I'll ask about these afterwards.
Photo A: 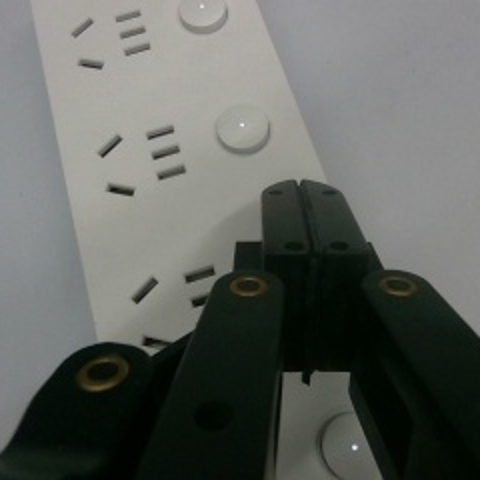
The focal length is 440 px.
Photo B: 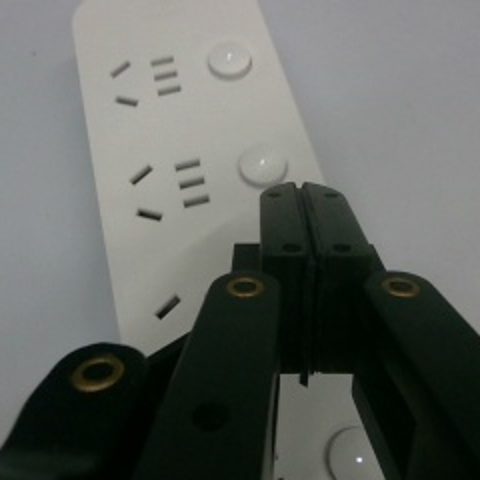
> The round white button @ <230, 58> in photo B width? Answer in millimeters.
14mm
